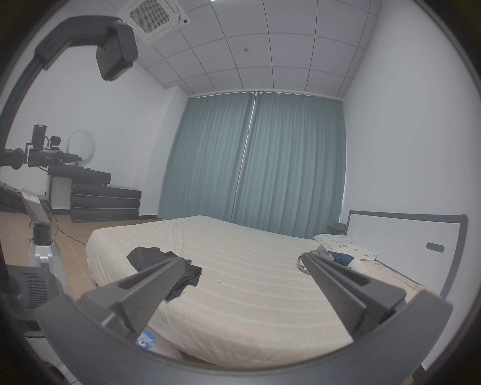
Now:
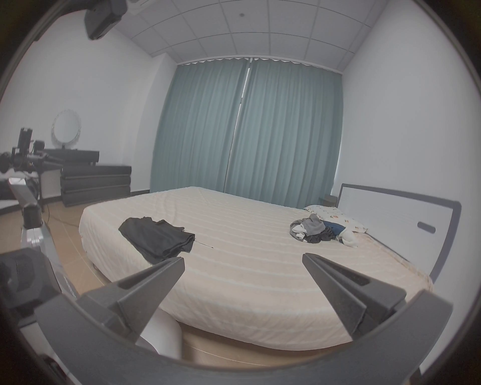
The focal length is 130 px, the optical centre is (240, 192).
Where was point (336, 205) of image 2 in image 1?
[345, 233]
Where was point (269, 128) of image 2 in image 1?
[276, 159]
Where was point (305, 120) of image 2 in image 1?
[309, 149]
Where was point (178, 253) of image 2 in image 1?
[185, 287]
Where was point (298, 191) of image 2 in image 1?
[306, 220]
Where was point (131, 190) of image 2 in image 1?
[140, 214]
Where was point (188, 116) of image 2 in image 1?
[198, 146]
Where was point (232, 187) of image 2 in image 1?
[240, 216]
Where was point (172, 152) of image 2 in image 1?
[182, 180]
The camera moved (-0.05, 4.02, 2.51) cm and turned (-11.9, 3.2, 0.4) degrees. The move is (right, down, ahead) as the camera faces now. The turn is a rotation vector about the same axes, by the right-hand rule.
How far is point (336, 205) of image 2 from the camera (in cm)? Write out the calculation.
Match in image 1: (345, 233)
Lens distortion: too large to triangulate
Depth by eye ≈ 153.6 cm
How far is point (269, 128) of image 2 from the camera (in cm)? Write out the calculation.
Match in image 1: (276, 159)
Lens distortion: too large to triangulate
Depth by eye ≈ 185.7 cm
